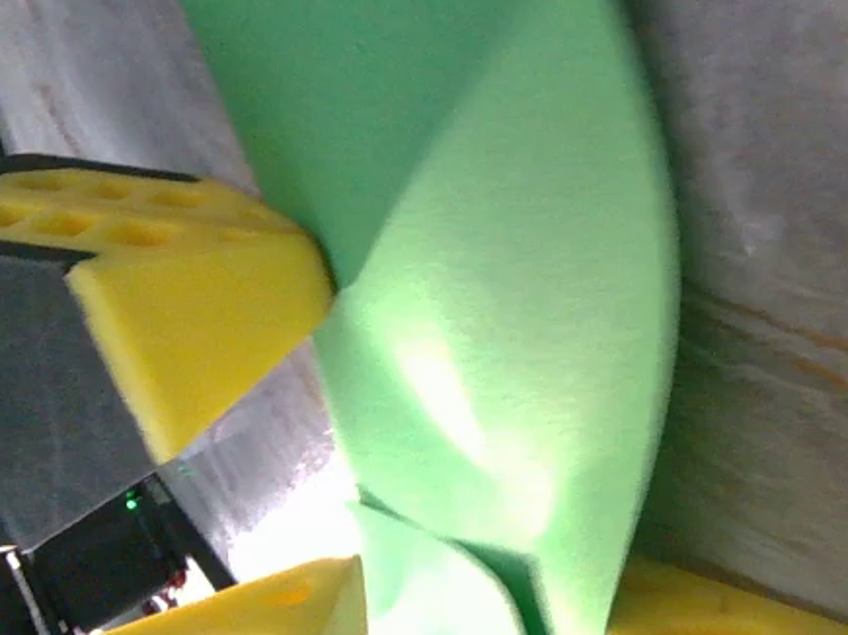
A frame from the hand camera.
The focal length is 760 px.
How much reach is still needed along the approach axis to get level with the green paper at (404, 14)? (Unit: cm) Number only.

2

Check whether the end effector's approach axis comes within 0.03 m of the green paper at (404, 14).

no

